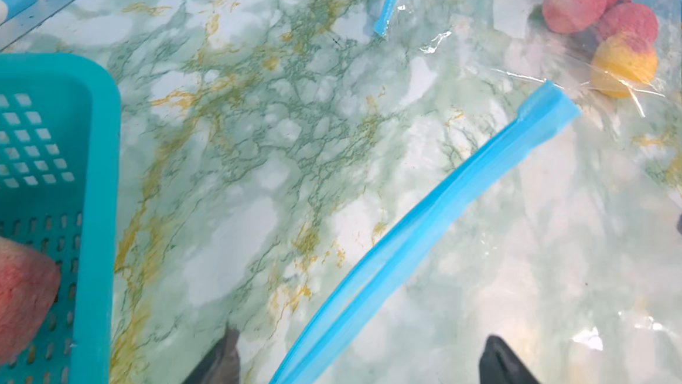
Does the teal basket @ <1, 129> lie left or right of the jaws? Answer in JSON.
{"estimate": "left"}
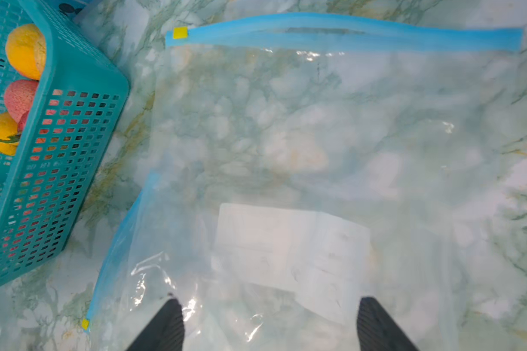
Does the teal basket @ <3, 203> lie left or right of the jaws? Answer in JSON.
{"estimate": "left"}
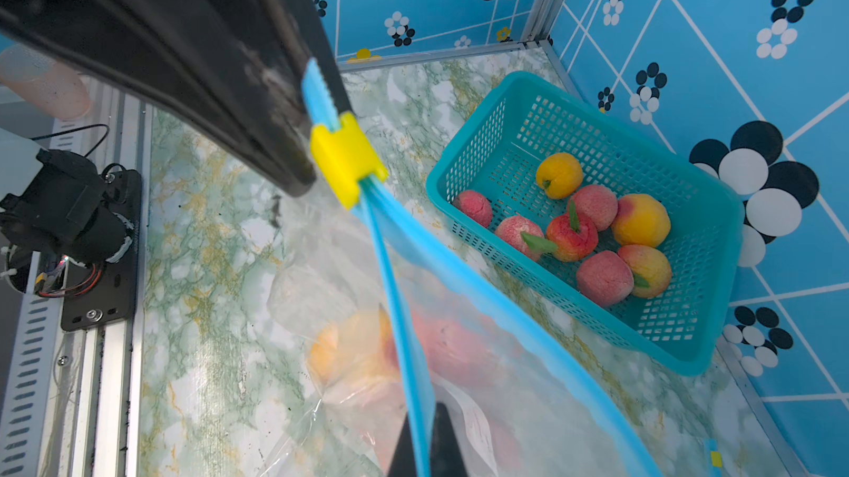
Does the pink fruit @ <602, 275> lie left or right of the jaws? Answer in JSON.
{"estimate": "right"}
